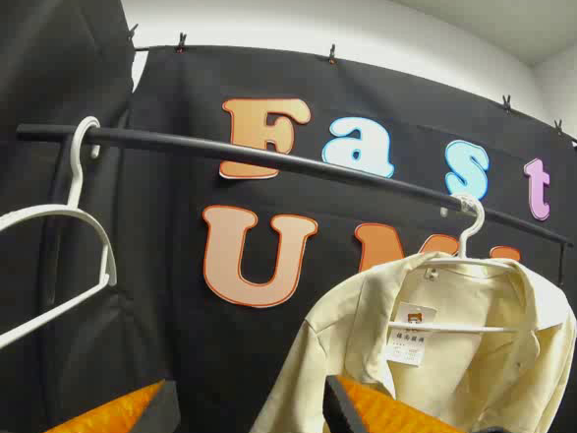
Checking: how far is point (x=273, y=38) from my camera right now? (in centimeters) Tell me briefly. Close to 111 cm.
How far is point (x=287, y=74) to point (x=153, y=100)? (in centimeters) Tell me briefly. It comes to 50 cm.
Let me know the depth of point (x=153, y=100). (in centimeters) Tell me briefly. Estimated at 99 cm.
What's the camera's distance to point (x=334, y=327)? (in centimeters) Tell me briefly. Roughly 39 cm from the viewpoint.
